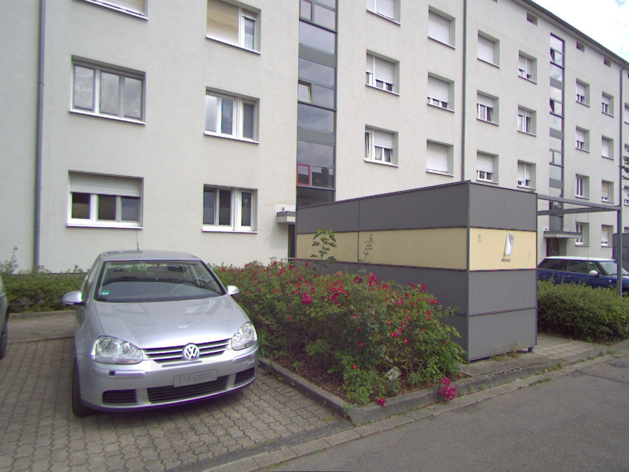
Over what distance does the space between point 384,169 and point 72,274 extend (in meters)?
11.0

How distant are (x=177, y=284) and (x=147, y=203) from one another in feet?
21.6

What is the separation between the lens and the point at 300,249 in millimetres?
8420

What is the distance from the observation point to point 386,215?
617 centimetres

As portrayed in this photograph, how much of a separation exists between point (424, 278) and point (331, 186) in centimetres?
885

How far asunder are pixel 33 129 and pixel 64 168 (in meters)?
1.04

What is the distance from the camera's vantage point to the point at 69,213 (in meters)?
10.0

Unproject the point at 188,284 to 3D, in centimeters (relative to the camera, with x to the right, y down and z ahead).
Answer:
(-162, 60, 498)

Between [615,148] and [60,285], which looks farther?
[615,148]

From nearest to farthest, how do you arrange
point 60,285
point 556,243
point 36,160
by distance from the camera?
point 60,285 → point 36,160 → point 556,243

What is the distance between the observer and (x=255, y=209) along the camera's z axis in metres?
12.4

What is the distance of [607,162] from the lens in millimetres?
26047

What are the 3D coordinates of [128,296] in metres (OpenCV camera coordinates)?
(-2.59, 0.81, 5.39)

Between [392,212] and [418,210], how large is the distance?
1.80 feet

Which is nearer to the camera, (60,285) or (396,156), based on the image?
(60,285)

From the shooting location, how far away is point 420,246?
5.57 meters

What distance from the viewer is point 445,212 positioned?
17.1ft

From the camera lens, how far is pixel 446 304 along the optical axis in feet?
16.9

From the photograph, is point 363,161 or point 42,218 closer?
point 42,218

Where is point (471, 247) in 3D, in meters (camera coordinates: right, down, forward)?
(2.03, 0.15, 5.01)

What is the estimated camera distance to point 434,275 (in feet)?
17.5

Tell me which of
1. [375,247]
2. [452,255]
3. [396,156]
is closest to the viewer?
[452,255]

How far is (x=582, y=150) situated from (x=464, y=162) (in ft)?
38.4
